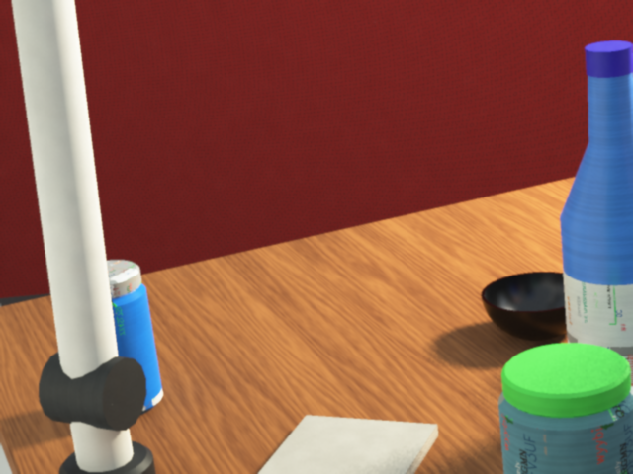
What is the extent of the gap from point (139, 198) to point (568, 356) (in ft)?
10.54

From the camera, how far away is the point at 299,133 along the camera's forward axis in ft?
12.99

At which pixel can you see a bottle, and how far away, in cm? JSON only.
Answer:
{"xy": [602, 210], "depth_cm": 98.6}

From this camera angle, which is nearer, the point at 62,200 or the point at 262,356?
the point at 62,200

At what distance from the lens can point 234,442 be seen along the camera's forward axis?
117.6cm

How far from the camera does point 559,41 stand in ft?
12.65

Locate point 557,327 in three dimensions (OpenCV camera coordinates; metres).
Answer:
(0.201, 0.075, 1.268)

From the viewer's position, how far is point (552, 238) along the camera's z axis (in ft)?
5.01

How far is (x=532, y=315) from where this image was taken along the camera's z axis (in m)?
1.26

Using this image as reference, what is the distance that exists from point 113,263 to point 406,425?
0.28m

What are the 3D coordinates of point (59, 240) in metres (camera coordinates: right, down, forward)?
(-0.174, 0.002, 1.029)

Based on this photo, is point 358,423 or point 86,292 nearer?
point 86,292

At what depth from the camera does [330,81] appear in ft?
12.83

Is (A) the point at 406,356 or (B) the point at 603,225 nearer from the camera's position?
(B) the point at 603,225

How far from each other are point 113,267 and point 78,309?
0.19 meters

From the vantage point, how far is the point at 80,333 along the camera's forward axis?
3.434 ft

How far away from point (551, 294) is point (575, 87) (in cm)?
263.2

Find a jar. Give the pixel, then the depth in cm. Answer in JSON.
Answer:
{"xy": [567, 411], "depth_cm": 84.5}

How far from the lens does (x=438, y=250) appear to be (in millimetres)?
1532
